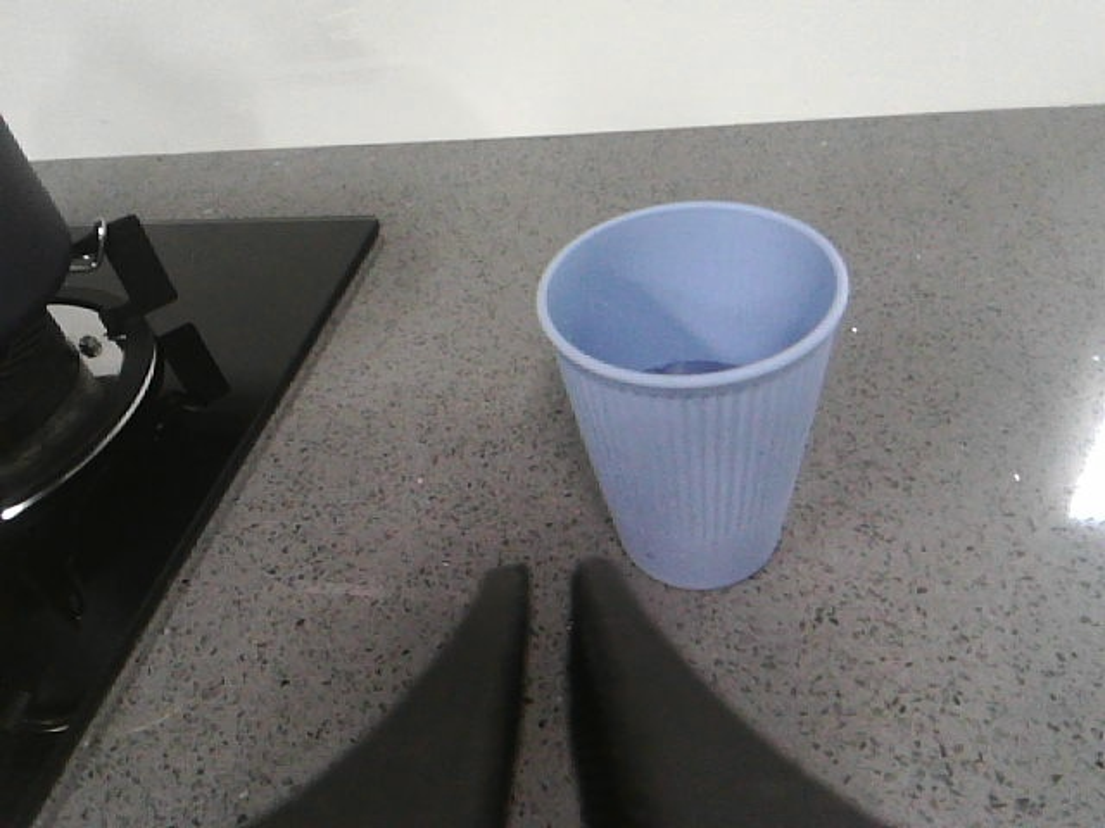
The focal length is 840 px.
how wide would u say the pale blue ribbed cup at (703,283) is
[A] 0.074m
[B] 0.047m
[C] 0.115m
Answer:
A
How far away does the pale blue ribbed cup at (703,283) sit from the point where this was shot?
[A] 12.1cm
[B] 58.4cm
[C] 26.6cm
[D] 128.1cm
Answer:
C
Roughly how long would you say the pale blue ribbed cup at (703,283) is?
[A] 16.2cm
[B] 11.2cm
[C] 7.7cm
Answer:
B
